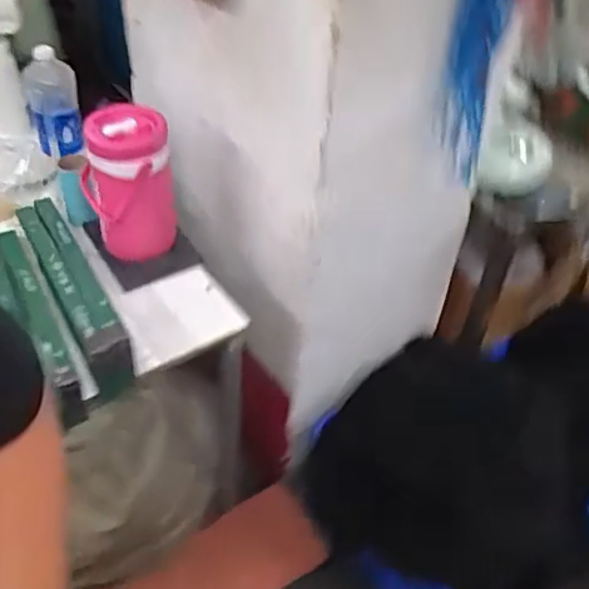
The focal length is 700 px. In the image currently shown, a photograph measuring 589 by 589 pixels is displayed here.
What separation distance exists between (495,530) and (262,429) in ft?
1.867

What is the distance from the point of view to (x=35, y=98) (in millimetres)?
1190

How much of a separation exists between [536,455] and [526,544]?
192 millimetres

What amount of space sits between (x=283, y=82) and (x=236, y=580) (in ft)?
3.366

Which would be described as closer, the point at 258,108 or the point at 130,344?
the point at 130,344

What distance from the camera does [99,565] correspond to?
1.244m

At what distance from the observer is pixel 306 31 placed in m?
0.991

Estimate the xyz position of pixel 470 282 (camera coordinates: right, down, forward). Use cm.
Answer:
(42.3, -2.9, 169.7)

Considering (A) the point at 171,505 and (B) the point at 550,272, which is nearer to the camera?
(A) the point at 171,505

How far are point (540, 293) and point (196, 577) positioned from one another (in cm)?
116.8

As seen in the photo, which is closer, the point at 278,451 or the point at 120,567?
the point at 120,567

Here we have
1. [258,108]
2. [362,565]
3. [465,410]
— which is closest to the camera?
[258,108]

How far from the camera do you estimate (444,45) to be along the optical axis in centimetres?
111.2

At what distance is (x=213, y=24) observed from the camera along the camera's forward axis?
3.809ft

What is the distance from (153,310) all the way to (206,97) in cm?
43.2

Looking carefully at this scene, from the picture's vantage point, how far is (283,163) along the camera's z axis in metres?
1.210

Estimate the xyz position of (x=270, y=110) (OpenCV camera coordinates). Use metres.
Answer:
(-0.041, -0.309, 1.165)

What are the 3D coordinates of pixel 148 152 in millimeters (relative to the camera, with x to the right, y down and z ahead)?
(-229, -223, 1083)

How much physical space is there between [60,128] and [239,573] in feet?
3.210

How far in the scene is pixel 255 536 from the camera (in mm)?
1561

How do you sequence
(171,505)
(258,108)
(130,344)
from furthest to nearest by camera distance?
1. (171,505)
2. (258,108)
3. (130,344)

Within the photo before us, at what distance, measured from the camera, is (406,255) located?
4.386 feet

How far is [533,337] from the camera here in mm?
1892
